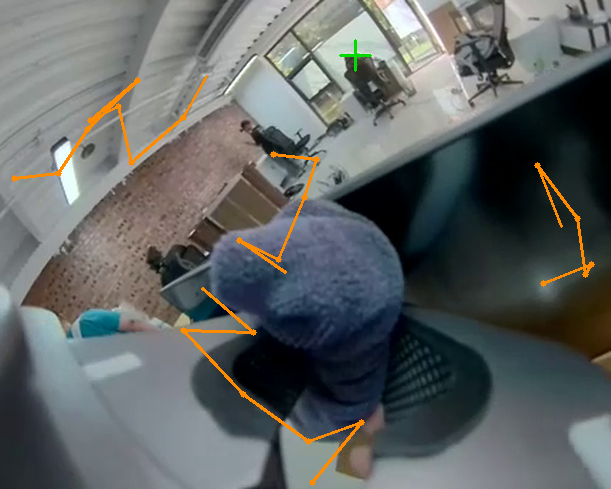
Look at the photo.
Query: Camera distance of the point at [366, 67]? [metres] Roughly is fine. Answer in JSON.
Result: {"answer_m": 2.2}
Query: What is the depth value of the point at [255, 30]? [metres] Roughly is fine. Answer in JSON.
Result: {"answer_m": 2.8}
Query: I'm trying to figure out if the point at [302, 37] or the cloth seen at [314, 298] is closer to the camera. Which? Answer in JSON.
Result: {"answer": "cloth seen at [314, 298]"}
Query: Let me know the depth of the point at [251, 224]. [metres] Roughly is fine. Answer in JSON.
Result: {"answer_m": 2.7}
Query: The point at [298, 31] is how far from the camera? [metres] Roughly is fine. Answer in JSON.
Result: {"answer_m": 3.1}
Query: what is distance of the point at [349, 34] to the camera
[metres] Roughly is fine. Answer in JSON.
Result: {"answer_m": 2.9}
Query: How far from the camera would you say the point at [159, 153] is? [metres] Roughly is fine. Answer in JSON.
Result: {"answer_m": 3.2}
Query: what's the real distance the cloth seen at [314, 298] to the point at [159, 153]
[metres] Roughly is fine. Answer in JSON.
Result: {"answer_m": 4.2}
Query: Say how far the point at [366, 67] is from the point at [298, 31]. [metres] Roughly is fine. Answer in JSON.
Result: {"answer_m": 2.4}
